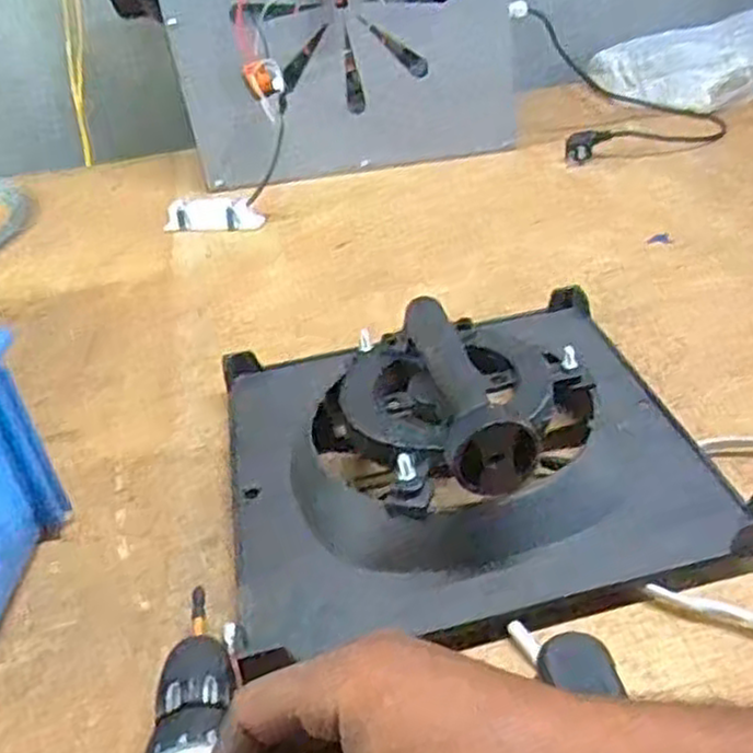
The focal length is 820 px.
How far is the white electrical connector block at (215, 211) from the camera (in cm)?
94.4
